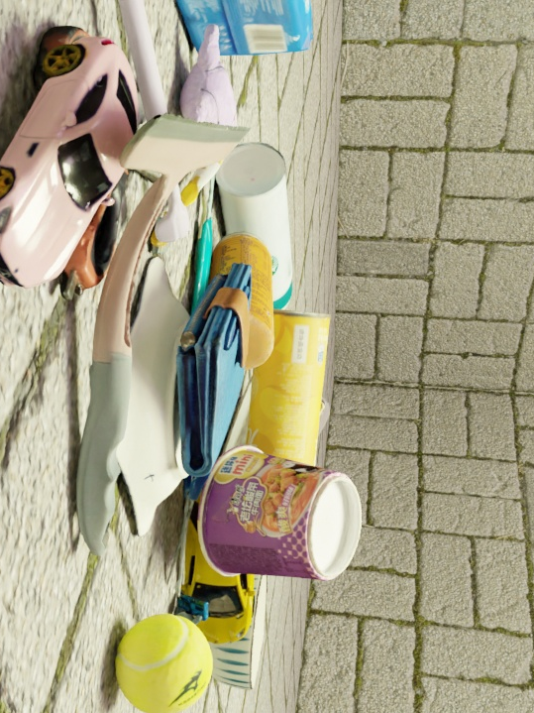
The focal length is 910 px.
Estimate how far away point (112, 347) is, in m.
0.467
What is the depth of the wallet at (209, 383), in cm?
63.8
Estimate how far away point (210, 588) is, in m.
0.790
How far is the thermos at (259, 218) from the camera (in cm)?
93.4
